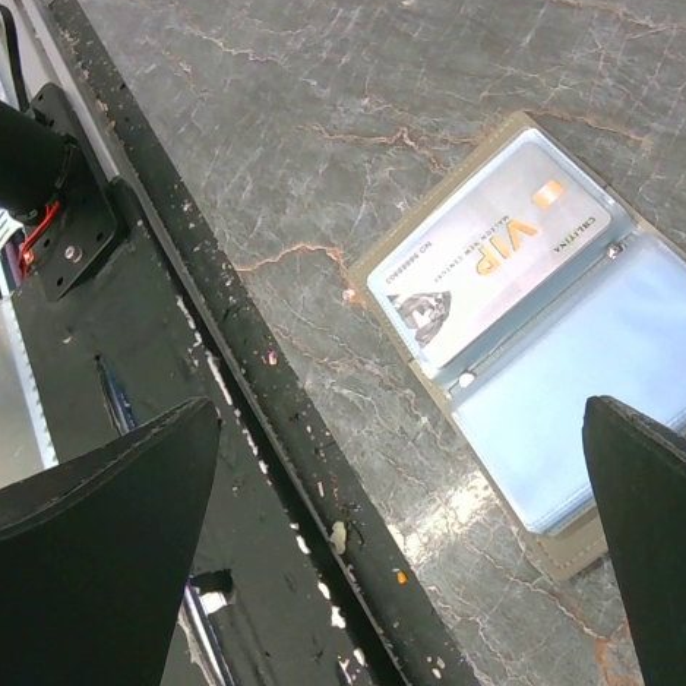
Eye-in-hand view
the silver VIP credit card left/right of gripper ... right
the silver VIP credit card distance from lens ... 24.3 cm
